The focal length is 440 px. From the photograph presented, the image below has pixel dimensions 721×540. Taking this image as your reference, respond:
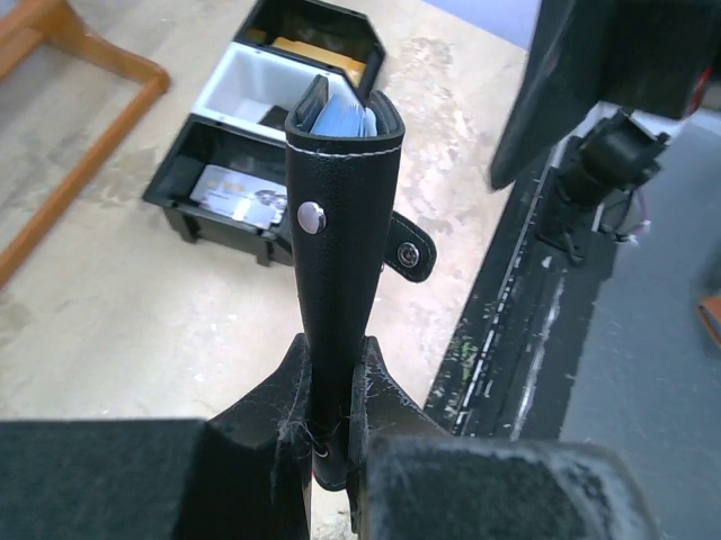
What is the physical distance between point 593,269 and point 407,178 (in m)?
0.273

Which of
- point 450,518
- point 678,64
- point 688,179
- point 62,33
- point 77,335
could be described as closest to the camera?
point 450,518

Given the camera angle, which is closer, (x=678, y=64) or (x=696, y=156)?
(x=678, y=64)

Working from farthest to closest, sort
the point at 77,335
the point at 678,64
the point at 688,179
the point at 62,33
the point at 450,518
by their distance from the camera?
the point at 688,179 → the point at 62,33 → the point at 77,335 → the point at 678,64 → the point at 450,518

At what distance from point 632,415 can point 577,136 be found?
0.389m

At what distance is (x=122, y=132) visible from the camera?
535 millimetres

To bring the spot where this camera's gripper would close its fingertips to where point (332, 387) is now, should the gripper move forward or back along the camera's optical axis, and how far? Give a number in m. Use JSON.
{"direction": "back", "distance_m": 0.037}

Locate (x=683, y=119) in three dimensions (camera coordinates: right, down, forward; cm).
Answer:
(13.3, -6.5, 18.2)

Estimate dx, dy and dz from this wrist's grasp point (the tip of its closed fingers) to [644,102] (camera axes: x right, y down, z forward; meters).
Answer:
(0.130, -0.099, 0.040)

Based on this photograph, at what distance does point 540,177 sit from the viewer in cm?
62.8

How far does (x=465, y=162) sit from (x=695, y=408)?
419mm

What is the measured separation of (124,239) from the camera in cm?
49.6

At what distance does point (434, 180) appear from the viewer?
0.595 m

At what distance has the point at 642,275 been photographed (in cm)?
58.2

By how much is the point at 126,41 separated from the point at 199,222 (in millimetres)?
353

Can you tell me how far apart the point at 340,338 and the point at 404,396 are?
0.83 inches

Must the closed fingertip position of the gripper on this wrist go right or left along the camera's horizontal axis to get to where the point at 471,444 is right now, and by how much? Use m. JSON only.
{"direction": "right", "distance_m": 0.016}

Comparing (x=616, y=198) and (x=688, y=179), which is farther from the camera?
(x=688, y=179)

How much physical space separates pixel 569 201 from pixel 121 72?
62.8 cm

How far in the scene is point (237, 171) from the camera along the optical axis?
541 millimetres

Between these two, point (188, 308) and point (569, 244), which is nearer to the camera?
point (188, 308)

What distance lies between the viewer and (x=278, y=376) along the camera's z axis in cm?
10.3

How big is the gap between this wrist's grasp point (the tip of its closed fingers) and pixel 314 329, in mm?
46

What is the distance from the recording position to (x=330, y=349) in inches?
4.19

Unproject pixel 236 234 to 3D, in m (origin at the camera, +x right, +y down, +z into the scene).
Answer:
(-0.136, -0.041, 0.459)

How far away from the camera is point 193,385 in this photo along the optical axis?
44.7 centimetres

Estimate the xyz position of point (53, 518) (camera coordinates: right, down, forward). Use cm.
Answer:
(-2.1, 1.6, 2.9)
